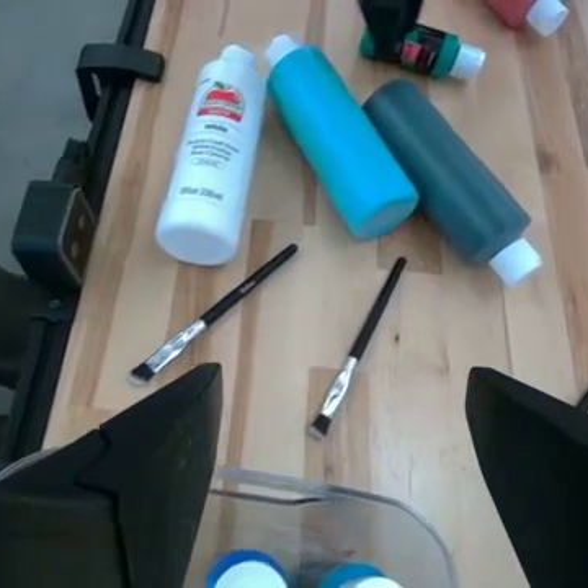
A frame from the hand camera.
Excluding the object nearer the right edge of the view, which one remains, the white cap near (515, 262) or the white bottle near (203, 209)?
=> the white bottle
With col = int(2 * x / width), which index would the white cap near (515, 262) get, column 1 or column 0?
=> column 1
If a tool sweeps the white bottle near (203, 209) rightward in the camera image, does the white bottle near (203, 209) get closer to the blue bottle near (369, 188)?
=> yes
